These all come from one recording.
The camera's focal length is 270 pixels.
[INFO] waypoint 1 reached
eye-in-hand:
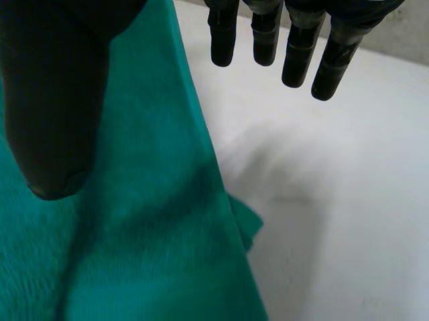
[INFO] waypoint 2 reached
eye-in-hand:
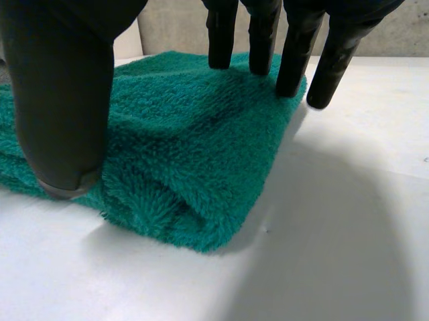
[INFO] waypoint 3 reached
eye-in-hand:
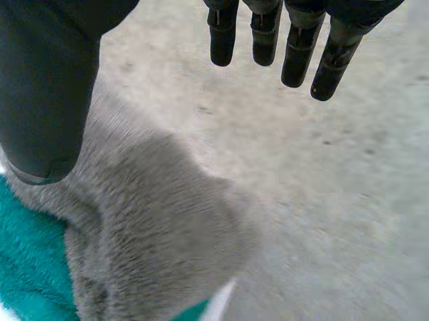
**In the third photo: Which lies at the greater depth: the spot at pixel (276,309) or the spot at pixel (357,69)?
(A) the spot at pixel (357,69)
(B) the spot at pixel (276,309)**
B

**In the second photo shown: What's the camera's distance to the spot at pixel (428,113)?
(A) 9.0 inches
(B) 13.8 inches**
A

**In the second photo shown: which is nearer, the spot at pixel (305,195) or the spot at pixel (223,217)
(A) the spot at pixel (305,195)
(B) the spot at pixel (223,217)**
B

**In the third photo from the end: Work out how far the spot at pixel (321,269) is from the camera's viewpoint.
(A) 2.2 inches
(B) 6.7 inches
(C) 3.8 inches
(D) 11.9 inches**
B

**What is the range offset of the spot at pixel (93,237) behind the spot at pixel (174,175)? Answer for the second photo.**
0.8 inches

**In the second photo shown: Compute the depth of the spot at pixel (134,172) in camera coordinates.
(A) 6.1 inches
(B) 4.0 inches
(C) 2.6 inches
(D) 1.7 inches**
B

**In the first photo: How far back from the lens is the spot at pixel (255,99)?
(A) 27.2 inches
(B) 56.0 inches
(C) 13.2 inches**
C

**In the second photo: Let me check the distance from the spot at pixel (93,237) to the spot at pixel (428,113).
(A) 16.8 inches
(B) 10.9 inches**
B

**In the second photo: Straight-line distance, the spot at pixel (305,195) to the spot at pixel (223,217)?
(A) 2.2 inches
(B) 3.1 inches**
A

